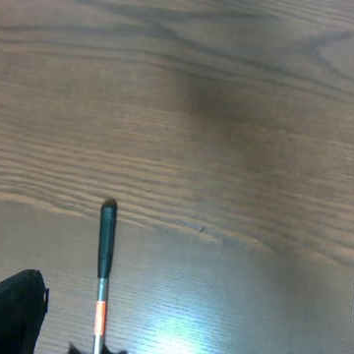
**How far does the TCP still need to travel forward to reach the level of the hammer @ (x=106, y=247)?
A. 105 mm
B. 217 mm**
B.

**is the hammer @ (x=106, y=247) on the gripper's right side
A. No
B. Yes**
A.

